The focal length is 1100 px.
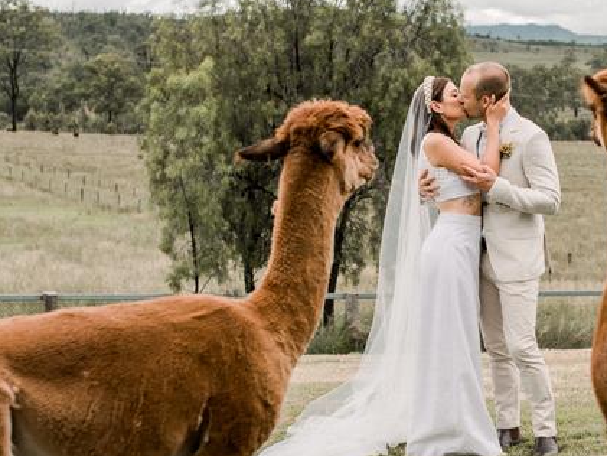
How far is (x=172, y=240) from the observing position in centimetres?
2823

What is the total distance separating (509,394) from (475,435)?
0.59 metres

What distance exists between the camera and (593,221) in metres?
53.5

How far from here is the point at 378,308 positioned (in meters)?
10.1

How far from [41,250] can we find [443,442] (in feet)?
109

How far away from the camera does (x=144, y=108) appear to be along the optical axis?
1197 inches

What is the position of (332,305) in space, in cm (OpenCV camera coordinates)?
(63, 167, 2400)

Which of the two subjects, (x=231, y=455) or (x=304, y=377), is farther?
(x=304, y=377)

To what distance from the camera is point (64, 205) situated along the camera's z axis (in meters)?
55.4

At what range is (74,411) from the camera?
4087 millimetres

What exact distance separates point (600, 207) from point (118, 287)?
116ft

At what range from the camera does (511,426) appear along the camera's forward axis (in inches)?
361

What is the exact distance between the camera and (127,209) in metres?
54.0

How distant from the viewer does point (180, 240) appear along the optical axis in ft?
110

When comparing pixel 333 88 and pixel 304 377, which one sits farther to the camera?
pixel 333 88

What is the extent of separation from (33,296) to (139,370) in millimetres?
14683

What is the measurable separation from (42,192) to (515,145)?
52528mm

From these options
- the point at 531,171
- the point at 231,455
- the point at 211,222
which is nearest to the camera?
the point at 231,455

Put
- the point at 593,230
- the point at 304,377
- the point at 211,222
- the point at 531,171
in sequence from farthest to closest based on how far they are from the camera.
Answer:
the point at 593,230 > the point at 211,222 > the point at 304,377 > the point at 531,171

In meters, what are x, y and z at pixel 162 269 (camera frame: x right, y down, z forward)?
(-4.49, 1.30, 35.59)

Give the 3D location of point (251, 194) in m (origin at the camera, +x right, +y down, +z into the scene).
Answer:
(-1.25, -0.82, 26.82)

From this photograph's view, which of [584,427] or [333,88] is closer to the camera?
[584,427]

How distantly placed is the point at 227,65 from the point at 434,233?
62.1 ft
